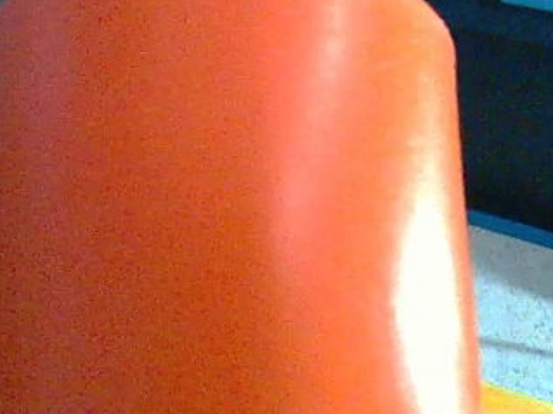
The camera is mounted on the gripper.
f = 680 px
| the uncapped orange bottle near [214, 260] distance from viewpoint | 49 millimeters |
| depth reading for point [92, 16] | 52 millimeters |
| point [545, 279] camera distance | 593 millimeters |
